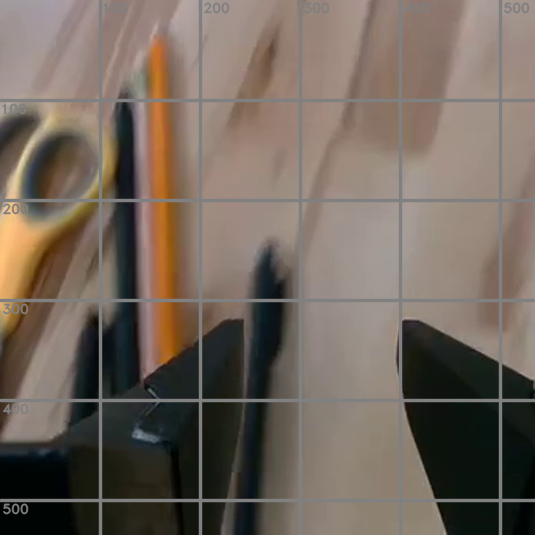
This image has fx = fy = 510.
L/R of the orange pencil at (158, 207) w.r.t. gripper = left
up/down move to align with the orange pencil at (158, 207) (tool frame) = up 0.003 m
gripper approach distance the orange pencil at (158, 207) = 0.109 m
